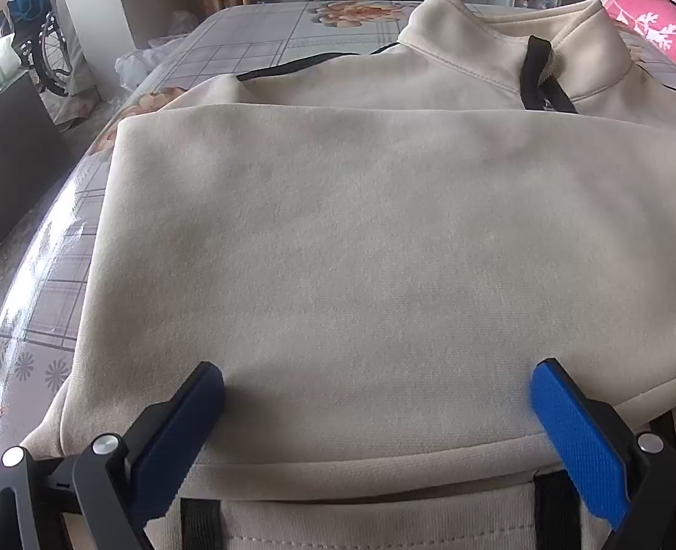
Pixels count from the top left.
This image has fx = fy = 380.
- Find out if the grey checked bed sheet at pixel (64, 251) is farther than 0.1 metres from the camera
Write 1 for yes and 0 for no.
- 1
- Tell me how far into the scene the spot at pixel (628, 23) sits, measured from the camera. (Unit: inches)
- 14.6 inches.
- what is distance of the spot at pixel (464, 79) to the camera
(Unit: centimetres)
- 20.3 centimetres.
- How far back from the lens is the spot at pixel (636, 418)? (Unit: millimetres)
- 88 millimetres.
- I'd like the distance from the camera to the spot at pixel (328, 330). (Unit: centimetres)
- 12.4 centimetres.
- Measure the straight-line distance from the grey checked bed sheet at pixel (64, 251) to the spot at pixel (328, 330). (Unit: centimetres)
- 15.5 centimetres.
